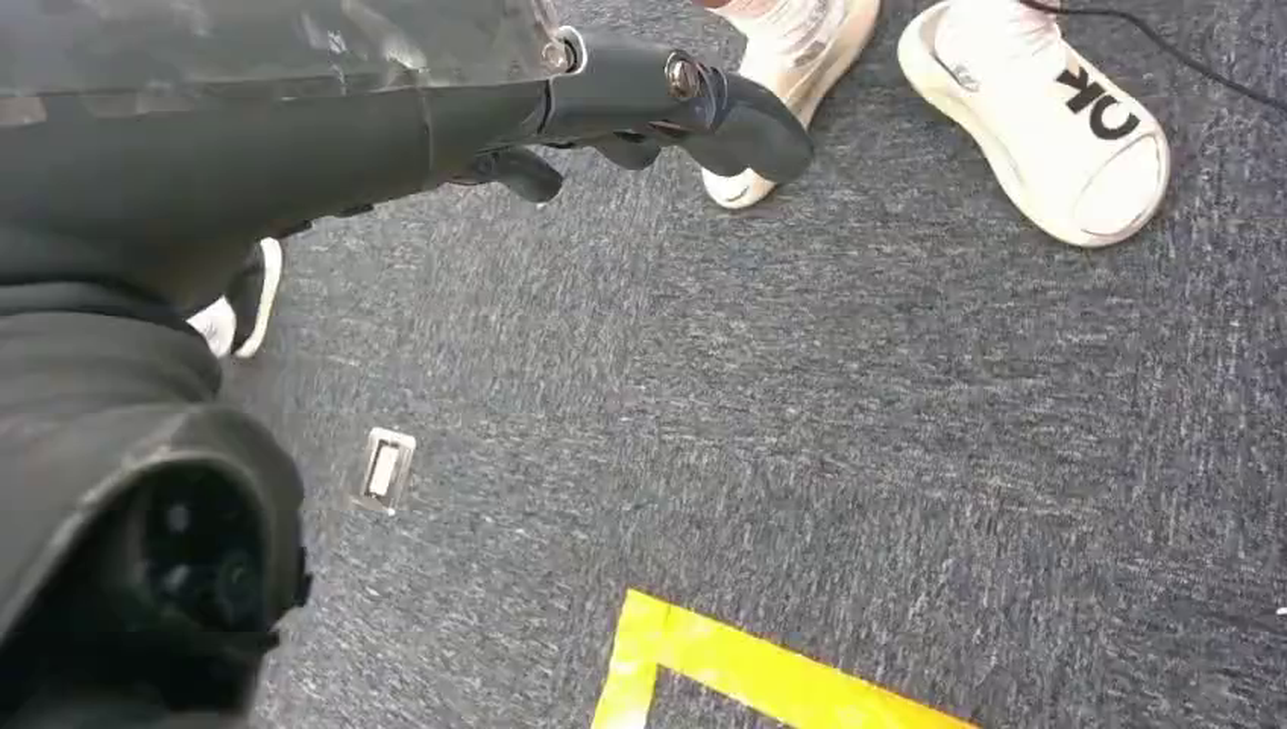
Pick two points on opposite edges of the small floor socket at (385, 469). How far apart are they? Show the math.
True size ~ 12.1 cm
Edges: (375, 509), (395, 431)
Size in the image = sqrt((395 - 375)**2 + (509 - 431)**2) = 81 px
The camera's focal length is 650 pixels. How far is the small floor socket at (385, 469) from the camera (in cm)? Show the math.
Depth = focal length * true size / size in the image = 650 * 12.1 / 81 = 97.1 cm
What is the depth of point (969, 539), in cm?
54.9
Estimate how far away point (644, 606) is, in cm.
69.3
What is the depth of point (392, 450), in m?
0.999
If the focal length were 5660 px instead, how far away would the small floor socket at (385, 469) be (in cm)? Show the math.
Depth = focal length * true size / size in the image = 5660 * 12.1 / 81 = 845.5 cm
